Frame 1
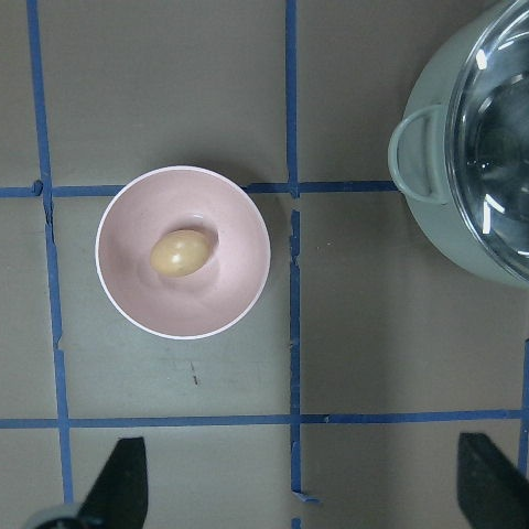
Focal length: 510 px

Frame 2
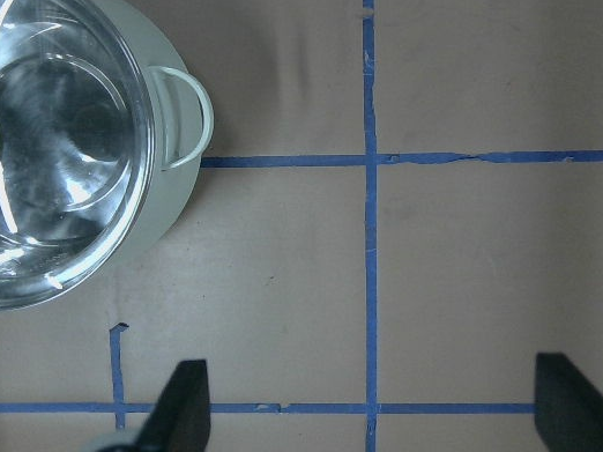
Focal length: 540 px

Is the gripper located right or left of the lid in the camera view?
right
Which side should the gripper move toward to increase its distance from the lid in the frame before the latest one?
left
